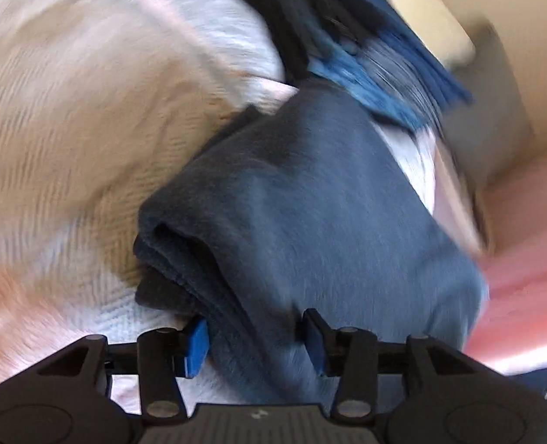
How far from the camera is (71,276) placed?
13.6 centimetres

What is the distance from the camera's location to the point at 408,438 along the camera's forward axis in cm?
4.9

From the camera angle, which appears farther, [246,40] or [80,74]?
[246,40]

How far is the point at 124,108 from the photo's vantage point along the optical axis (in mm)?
180

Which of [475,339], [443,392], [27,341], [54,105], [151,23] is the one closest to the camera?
[443,392]

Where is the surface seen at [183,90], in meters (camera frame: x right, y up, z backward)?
(-0.063, 0.095, -0.213)

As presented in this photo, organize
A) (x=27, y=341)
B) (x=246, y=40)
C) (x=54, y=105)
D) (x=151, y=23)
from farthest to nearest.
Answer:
1. (x=246, y=40)
2. (x=151, y=23)
3. (x=54, y=105)
4. (x=27, y=341)

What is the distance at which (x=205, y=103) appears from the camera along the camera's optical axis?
0.221m

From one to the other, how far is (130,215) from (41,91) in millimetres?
99

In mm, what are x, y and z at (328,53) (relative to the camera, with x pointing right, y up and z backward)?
(66, 199, -343)

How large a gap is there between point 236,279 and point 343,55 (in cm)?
31.8

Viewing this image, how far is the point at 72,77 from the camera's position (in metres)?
0.161

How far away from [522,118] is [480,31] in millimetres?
308

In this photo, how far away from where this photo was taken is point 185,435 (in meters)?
0.052

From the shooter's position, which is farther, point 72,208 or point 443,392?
point 72,208

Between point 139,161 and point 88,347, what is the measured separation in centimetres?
12.7

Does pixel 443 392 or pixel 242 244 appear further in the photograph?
pixel 242 244

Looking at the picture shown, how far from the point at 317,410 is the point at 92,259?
0.134 m

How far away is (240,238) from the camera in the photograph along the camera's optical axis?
0.134m

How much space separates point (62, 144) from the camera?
0.151 m

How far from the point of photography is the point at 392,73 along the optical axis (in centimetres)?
35.8

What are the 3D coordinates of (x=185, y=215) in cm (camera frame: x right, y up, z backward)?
(-3.6, 0.3, -13.2)

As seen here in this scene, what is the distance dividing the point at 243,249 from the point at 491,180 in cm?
103.8
